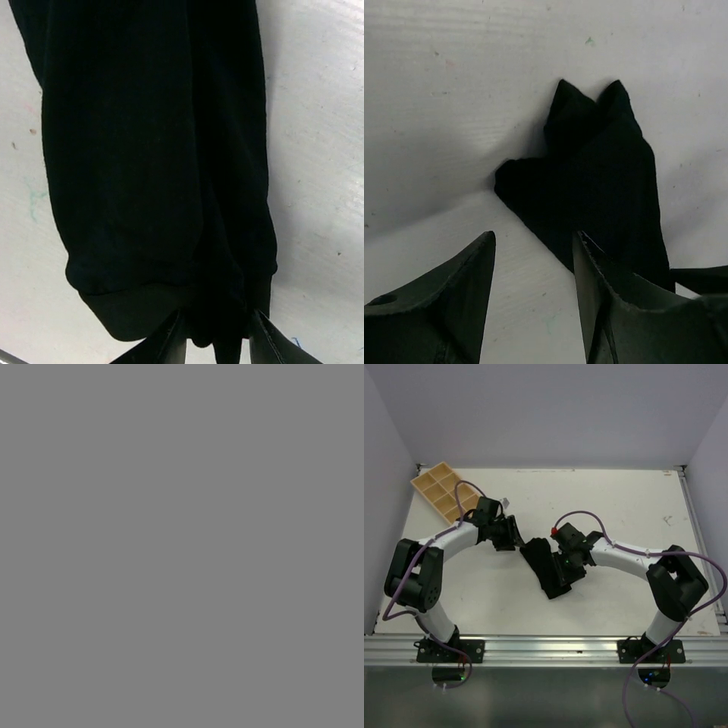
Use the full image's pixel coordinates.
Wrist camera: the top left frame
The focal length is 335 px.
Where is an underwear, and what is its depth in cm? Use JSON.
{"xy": [153, 153], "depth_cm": 11.5}
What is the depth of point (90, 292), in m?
0.149
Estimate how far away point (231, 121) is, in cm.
10.9
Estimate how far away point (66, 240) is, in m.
0.146
